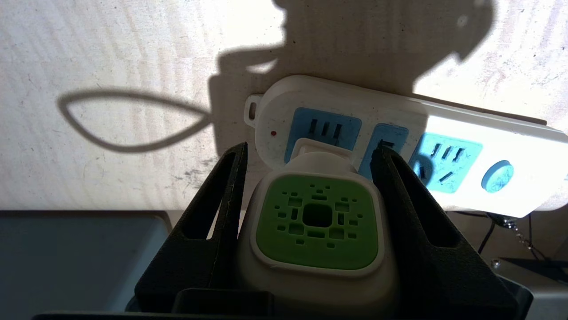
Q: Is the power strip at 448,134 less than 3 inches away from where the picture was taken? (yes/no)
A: No.
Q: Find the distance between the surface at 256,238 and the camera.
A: Around 3.2 inches.
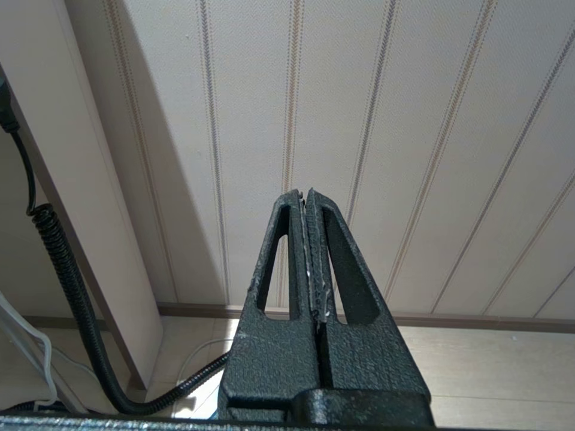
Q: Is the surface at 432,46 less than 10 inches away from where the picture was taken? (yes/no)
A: No.
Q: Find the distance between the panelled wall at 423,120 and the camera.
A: Around 21.6 inches.
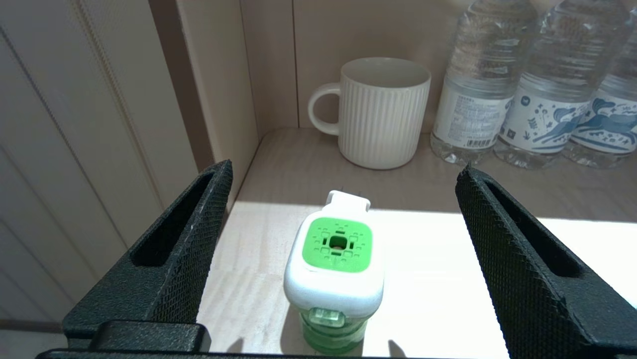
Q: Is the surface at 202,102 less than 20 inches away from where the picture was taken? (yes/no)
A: Yes.
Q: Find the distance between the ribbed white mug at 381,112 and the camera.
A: Around 12.7 inches.
